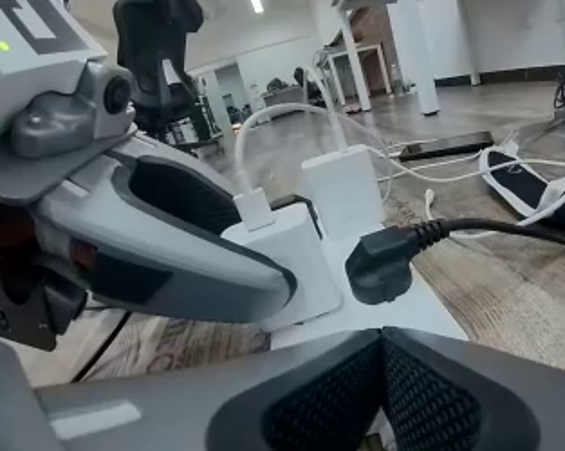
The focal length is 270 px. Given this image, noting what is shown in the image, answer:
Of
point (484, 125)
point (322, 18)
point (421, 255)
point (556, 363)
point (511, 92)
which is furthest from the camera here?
point (322, 18)

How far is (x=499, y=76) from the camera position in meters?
1.27

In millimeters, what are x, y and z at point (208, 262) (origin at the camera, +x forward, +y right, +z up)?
(104, -27, -13)

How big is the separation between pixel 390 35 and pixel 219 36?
4.14 metres

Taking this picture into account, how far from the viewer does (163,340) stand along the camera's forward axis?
235 mm

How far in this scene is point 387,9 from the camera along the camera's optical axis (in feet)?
8.27

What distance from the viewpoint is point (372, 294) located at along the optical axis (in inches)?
5.04

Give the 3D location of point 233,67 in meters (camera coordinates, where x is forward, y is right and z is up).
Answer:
(5.569, -1.226, 3.309)

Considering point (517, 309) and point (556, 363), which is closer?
point (556, 363)

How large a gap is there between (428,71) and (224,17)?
6.19 meters

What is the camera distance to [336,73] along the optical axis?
3423 mm

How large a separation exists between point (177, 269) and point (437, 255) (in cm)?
17.7

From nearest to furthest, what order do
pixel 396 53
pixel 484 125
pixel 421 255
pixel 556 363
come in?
pixel 556 363 → pixel 421 255 → pixel 484 125 → pixel 396 53

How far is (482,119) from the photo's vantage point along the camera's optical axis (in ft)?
1.73

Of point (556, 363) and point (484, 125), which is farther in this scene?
point (484, 125)

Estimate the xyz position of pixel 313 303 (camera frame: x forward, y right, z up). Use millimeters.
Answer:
(134, 14, -39)

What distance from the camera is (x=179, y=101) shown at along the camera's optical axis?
1589 mm

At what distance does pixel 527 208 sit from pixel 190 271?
0.748 feet

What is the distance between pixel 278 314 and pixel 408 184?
0.886 ft

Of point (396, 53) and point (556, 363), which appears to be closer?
point (556, 363)

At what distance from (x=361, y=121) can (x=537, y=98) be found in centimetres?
78.0

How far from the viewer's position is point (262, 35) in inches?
207.92

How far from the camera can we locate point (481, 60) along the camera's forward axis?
54.39 inches
